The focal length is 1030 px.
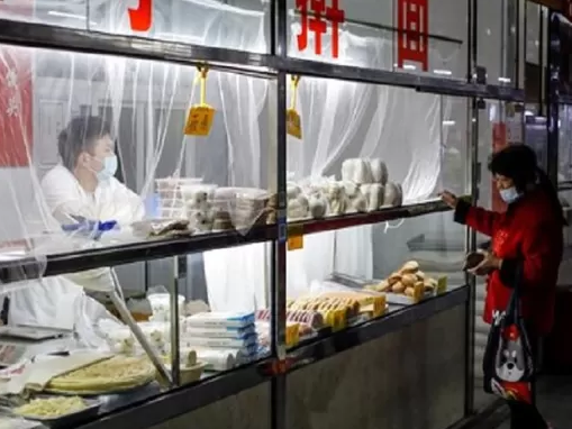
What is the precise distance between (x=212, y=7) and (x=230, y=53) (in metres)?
0.47

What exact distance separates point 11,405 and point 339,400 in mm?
1898

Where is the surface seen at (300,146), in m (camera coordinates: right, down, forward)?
(0.08, -0.37, 5.58)

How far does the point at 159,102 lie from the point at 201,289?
98 cm

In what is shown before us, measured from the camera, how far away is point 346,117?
5826mm

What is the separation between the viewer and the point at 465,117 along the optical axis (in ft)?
21.2

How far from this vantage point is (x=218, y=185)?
453 cm

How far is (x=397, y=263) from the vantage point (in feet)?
20.9

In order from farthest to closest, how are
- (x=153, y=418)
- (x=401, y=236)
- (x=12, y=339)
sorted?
(x=401, y=236)
(x=12, y=339)
(x=153, y=418)

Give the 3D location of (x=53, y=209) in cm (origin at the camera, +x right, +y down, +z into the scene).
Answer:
(-84, -2, 373)

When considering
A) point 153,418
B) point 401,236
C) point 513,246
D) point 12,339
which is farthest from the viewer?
point 401,236

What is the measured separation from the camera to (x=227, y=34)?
448 cm

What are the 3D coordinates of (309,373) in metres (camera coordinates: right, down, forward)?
(0.11, 0.71, 4.66)

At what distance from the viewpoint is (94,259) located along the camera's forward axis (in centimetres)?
333

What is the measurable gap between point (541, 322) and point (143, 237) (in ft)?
8.83

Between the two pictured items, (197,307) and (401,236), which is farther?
(401,236)

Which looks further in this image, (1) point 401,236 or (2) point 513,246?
(1) point 401,236

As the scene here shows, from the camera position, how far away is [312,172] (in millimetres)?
5679

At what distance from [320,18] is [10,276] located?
2.56 m

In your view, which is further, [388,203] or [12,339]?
[388,203]

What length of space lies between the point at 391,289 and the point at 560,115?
349 cm

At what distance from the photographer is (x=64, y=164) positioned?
13.0ft

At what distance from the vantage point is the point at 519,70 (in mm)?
7614
